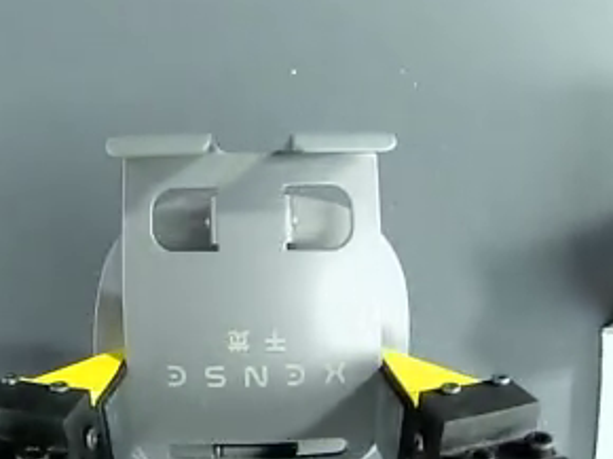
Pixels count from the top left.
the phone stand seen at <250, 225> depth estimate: 4 in
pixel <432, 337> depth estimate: 9 in
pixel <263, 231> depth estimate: 4 in
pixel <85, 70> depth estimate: 8 in
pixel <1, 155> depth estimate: 7 in
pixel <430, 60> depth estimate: 9 in
